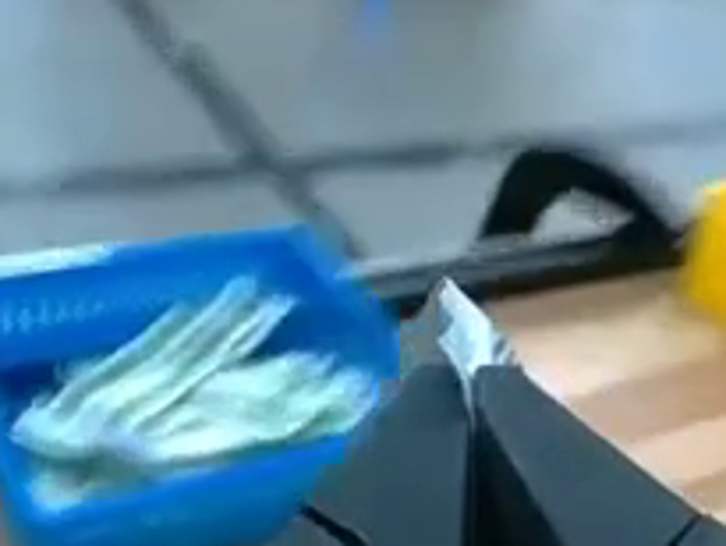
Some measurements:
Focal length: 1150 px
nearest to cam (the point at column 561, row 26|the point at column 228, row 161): point at column 228, row 161
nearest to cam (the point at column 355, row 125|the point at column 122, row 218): point at column 122, row 218
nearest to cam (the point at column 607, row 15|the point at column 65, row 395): point at column 65, row 395
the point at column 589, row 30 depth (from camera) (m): 3.4
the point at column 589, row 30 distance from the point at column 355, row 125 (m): 1.2
